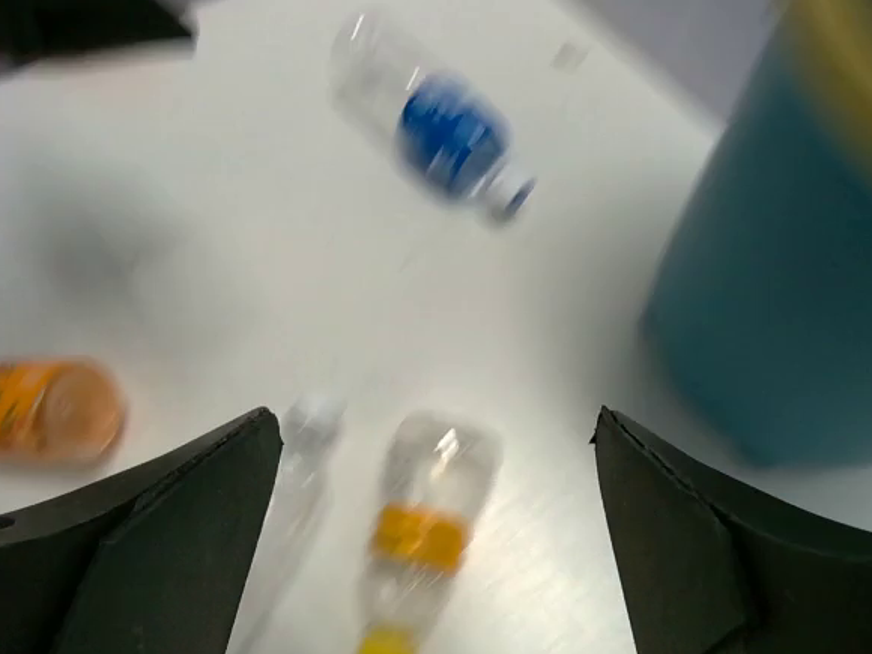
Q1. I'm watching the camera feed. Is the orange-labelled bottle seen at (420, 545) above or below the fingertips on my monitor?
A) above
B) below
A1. B

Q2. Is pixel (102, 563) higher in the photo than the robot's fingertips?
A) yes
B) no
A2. B

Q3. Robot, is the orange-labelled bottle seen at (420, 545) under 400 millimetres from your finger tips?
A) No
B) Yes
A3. B

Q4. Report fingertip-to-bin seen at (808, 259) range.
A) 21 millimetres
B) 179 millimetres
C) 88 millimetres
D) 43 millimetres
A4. B

